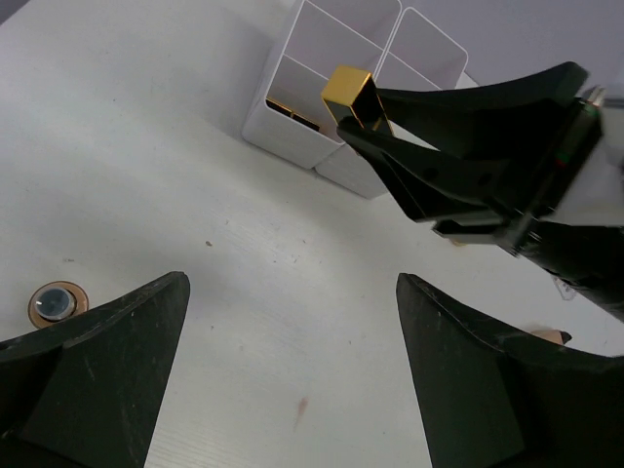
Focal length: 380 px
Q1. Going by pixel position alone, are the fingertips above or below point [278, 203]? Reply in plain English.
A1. The fingertips appear below point [278, 203] in the frame.

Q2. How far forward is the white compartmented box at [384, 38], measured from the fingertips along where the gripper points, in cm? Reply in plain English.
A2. Roughly 32.9 centimetres.

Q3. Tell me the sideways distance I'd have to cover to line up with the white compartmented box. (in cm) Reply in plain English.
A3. 8.6 centimetres right to line up with the white compartmented box.

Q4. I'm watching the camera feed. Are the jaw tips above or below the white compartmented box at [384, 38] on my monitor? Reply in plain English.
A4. The jaw tips appear below the white compartmented box at [384, 38] in the picture.

